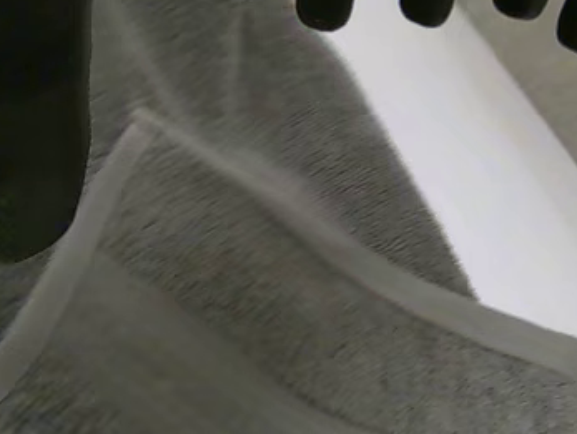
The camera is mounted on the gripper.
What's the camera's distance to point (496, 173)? About 57.6 cm
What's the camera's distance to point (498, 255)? About 47.3 cm
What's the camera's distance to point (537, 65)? About 81.4 cm
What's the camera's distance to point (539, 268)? About 49.8 cm
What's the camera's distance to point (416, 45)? About 69.6 cm
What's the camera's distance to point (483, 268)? About 44.8 cm
